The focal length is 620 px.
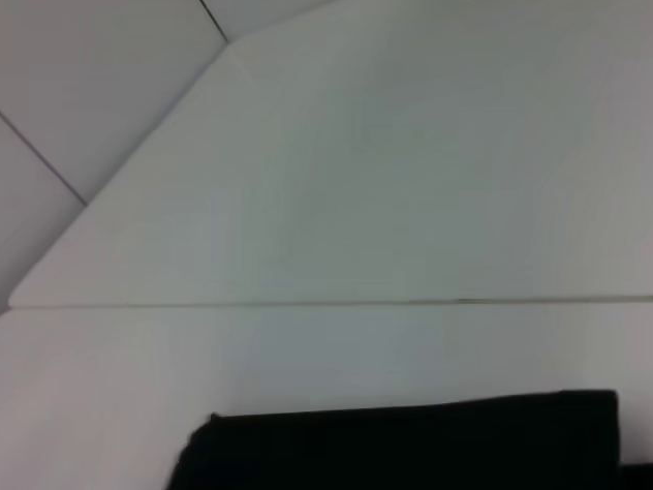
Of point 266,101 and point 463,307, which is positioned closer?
point 463,307

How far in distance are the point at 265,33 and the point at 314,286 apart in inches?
25.63

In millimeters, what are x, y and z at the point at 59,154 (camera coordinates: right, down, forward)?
(-349, -118, 830)

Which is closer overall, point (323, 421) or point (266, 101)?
point (323, 421)

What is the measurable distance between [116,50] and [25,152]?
20.2 centimetres

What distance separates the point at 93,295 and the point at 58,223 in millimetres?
235

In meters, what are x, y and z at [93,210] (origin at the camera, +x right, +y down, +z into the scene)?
(-0.302, -0.045, 0.821)

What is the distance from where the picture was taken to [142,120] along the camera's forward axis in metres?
0.927

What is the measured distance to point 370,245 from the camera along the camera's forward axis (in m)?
0.474

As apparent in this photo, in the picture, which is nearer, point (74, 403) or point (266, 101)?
point (74, 403)

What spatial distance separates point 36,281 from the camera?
742 mm

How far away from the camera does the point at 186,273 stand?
58.0 cm

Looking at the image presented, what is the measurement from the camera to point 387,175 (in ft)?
1.754

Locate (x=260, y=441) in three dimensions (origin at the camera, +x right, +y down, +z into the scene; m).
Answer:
(-0.038, 0.115, 0.367)

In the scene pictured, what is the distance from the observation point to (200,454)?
38.4 centimetres

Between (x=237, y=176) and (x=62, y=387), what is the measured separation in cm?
27.3

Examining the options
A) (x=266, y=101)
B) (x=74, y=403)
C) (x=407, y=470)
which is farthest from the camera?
(x=266, y=101)

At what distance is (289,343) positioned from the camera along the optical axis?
1.431 feet

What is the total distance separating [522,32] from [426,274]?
1.016 ft

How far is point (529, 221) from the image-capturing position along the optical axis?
40.9 cm

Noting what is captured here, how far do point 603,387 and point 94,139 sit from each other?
0.755m

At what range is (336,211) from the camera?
532 millimetres

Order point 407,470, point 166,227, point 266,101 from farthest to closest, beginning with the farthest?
point 266,101 → point 166,227 → point 407,470
